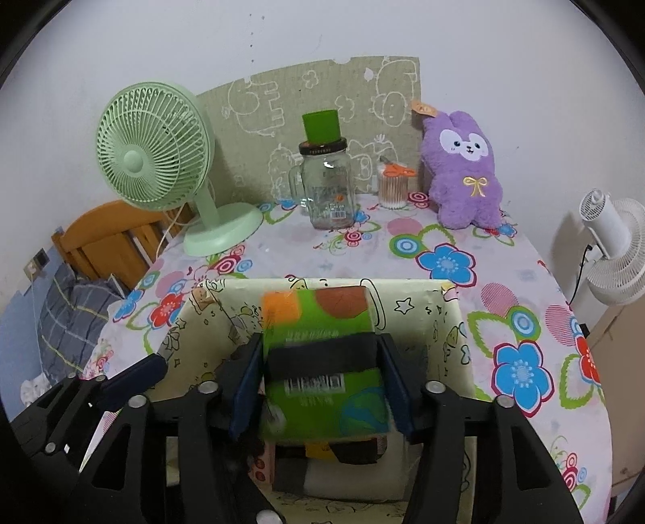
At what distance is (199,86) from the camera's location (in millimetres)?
356

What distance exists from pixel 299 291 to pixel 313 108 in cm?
42.0

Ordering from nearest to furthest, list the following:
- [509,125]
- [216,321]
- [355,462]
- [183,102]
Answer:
[355,462], [216,321], [183,102], [509,125]

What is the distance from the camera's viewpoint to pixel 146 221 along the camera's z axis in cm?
56.2

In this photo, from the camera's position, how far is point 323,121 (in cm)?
29.9

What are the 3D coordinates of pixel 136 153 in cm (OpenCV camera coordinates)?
(-24.8, -16.6, 23.6)

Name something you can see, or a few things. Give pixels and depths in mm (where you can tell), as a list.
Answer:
- purple plush rabbit (464, 169): 315 mm
- flowered tablecloth (524, 323): 209 mm
- green desk fan (161, 161): 257 mm
- white fan (617, 245)
- green tissue pack (319, 323): 112 mm
- cream cartoon-print box (427, 306): 162 mm

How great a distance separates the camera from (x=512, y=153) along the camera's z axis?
0.367 metres

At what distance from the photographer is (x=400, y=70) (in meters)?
0.315

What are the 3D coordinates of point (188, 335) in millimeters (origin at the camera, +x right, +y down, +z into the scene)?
(-101, 45, 168)

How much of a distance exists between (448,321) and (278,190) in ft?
1.547

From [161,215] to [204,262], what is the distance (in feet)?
0.961

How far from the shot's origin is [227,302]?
194 mm

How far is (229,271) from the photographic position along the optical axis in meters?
0.367

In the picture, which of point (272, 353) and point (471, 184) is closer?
point (272, 353)

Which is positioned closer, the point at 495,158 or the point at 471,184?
the point at 471,184

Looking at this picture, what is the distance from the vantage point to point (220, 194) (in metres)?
0.536

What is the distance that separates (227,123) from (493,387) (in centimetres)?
60.1
